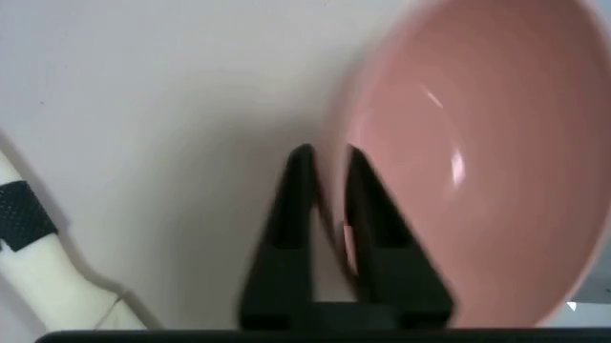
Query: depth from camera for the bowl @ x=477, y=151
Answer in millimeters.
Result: 160
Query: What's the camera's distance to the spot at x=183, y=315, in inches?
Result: 5.8
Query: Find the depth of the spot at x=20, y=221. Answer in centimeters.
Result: 12.7
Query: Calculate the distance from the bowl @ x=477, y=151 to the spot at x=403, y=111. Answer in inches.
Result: 1.8
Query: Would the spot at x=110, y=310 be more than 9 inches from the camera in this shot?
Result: no
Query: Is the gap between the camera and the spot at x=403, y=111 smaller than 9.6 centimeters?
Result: no
